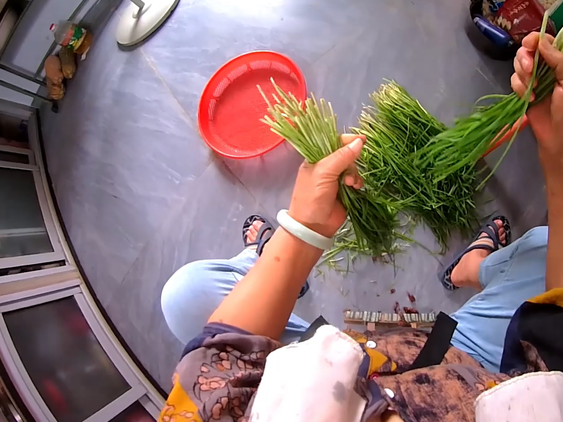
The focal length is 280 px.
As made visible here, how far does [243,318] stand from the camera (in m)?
0.298

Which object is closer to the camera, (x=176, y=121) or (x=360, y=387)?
(x=360, y=387)

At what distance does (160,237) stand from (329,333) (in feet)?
2.802

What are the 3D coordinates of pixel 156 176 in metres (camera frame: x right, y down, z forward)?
(-0.458, -0.120, 0.931)

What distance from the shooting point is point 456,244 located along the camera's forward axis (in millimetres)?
654

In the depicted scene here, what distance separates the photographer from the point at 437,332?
10.93 inches

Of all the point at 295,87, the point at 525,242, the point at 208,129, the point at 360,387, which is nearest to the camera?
the point at 360,387

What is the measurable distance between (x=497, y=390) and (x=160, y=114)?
1.140 meters

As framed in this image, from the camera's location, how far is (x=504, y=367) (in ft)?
0.740

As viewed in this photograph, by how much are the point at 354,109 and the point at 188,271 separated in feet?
2.002

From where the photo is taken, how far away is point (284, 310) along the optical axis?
1.056ft

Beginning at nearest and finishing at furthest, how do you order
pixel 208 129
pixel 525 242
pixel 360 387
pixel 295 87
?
1. pixel 360 387
2. pixel 525 242
3. pixel 295 87
4. pixel 208 129

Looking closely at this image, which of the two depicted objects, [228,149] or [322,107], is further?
[228,149]

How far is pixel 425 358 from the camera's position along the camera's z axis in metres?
0.251

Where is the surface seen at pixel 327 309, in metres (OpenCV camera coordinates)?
(0.123, 0.281, 0.745)

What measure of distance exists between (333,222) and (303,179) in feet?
0.203

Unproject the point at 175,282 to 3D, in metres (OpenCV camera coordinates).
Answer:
(-0.151, 0.099, 0.360)

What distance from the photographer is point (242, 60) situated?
0.797m

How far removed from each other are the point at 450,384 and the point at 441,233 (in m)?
0.562

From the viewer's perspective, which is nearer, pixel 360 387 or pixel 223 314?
pixel 360 387

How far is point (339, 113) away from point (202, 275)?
576 millimetres

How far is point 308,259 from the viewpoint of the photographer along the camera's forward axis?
0.322 metres

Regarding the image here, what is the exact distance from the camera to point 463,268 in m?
0.565
